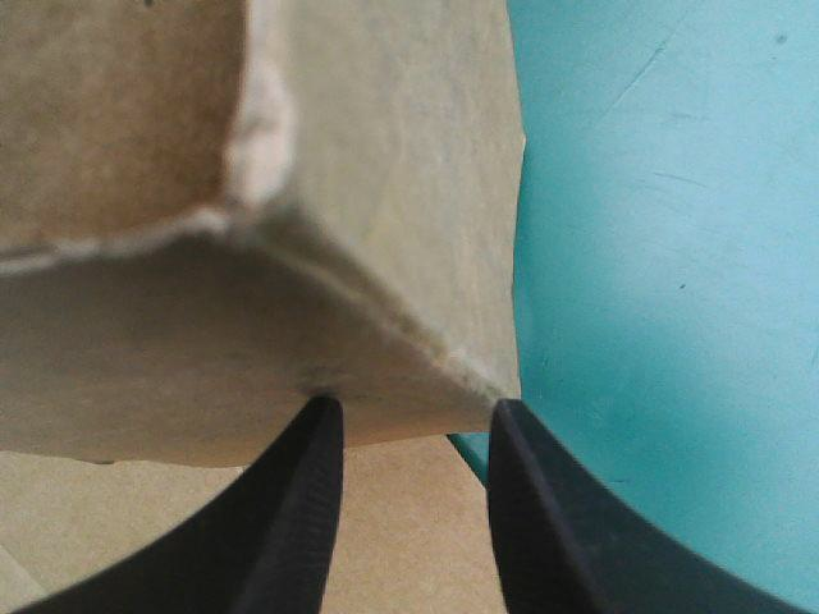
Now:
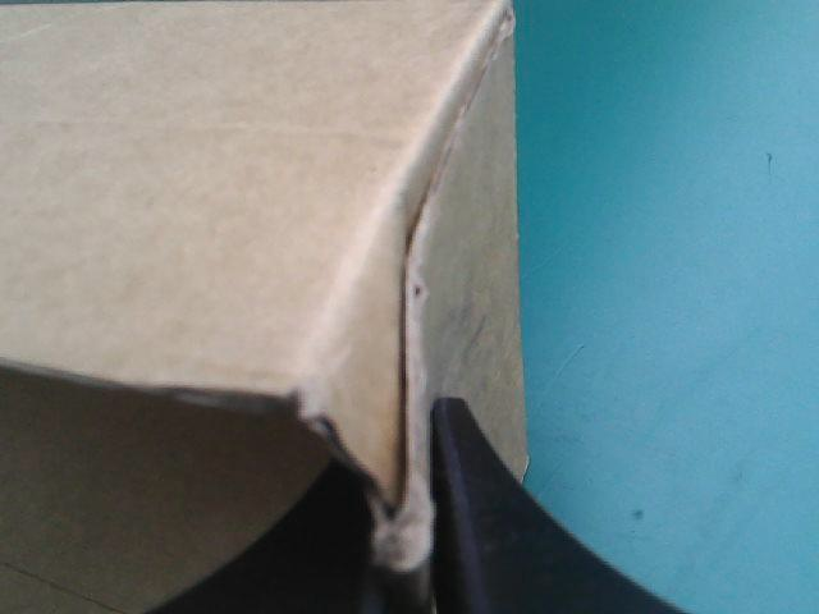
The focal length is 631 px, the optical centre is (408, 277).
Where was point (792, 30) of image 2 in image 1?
out of view
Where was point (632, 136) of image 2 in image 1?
out of view
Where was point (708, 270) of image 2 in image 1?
out of view
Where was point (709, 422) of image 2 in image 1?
out of view
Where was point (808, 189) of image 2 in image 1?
out of view
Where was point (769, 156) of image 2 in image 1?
out of view
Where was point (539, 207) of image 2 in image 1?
out of view
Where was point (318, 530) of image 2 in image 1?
on the gripper
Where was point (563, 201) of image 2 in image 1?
out of view
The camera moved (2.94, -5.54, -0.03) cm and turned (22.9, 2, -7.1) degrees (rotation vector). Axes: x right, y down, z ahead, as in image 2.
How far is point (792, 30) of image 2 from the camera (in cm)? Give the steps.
In image 1: out of view, so can't triangulate
Estimated depth ≈ 30.6 cm
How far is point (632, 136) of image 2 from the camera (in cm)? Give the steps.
In image 1: out of view, so can't triangulate
Estimated depth ≈ 30.1 cm
